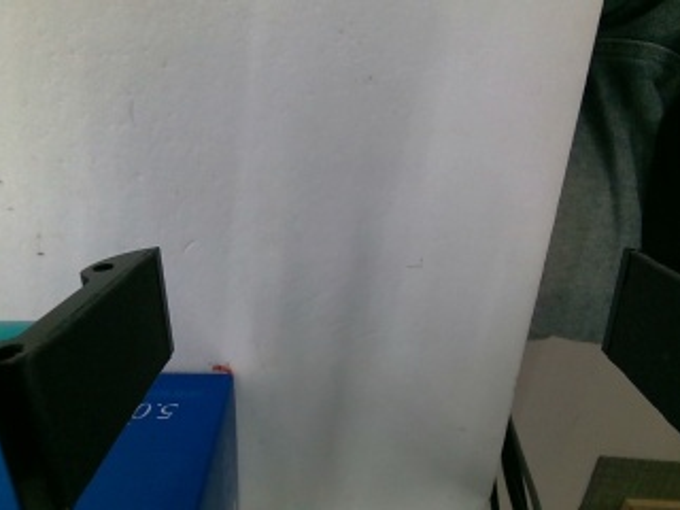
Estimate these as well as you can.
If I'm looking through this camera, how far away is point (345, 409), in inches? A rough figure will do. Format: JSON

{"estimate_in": 9}

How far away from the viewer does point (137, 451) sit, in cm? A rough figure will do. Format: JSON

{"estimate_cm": 17}

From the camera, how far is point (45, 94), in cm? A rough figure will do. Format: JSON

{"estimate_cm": 18}

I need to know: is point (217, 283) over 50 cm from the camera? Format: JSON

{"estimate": false}

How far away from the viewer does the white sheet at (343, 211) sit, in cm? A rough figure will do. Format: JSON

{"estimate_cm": 20}

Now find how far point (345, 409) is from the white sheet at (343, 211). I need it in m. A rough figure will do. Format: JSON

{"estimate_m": 0.10}

